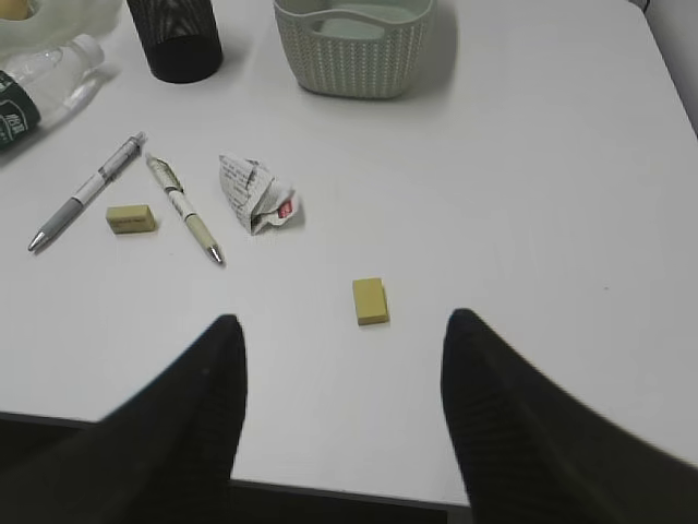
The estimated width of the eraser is 0.9 inches.
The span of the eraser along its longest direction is 1.3 inches.
